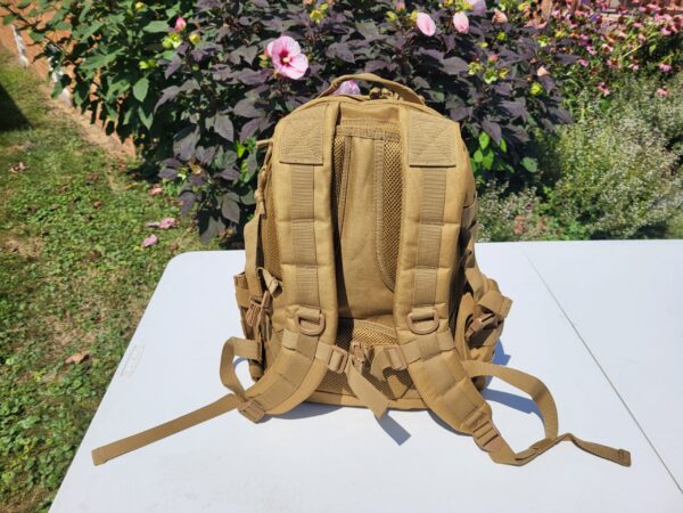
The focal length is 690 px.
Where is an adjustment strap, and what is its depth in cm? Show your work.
Pixel: (195, 415)
Edge pixels: (95, 463), (240, 383)
Apparent span = √((240 − 95)² + (463 − 383)²) = 166 px
Real span ≈ 23.6 cm
Distance = focal length × real span / apparent span = 690 × 23.6 / 166 = 98.1 cm
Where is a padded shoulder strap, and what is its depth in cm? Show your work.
Pixel: (435, 294)
Edge pixels: (408, 113), (500, 462)
Apparent span = √((500 − 408)² + (462 − 113)²) = 361 px
Real span ≈ 48.6 cm
Distance = focal length × real span / apparent span = 690 × 48.6 / 361 = 92.9 cm
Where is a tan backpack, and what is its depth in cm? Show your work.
Pixel: (370, 278)
Edge pixels: (329, 87), (397, 406)
Apparent span = √((397 − 329)² + (406 − 87)²) = 326 px
Real span ≈ 44.7 cm
Distance = focal length × real span / apparent span = 690 × 44.7 / 326 = 94.6 cm
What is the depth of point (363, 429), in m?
0.981
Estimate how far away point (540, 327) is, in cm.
115.3
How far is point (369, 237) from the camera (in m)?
0.946
